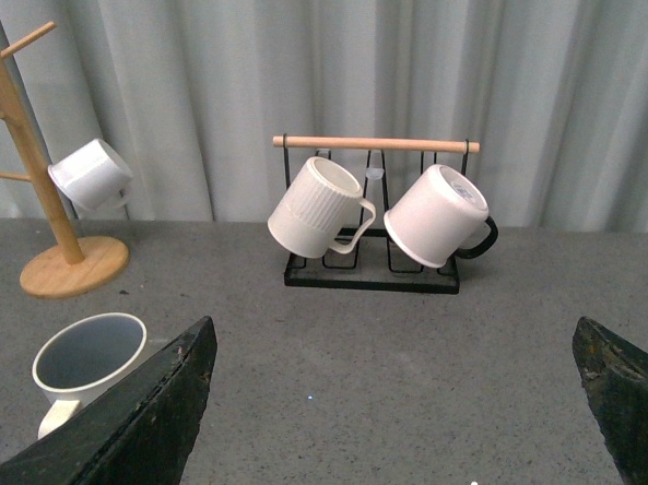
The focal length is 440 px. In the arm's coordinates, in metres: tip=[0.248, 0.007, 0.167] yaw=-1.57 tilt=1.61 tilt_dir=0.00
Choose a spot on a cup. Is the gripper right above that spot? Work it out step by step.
Cup: pixel (85, 357)
Going straight down, the gripper lands: below the picture
Gap right in the picture ≈ -0.245 m
Gap up in the picture ≈ 0.203 m
Picture right, in the arm's axes = (cos(yaw), sin(yaw)) = (cos(-1.57), sin(-1.57)) = (0.001, -1.000)
Picture up, in the arm's axes = (-sin(yaw), cos(yaw)) = (1.000, 0.001)
Move = gap right × picture right + gap up × picture up = -0.245 × (0.001, -1.000) + 0.203 × (1.000, 0.001) = (0.203, 0.245) m
Target = tip + move = (0.248, 0.007) + (0.203, 0.245) = (0.451, 0.252) m
Distance to move = √(0.203² + 0.245²) = 0.318 m
Lined up (within 0.02 m)? 0.318 ≥ 0.02, so no
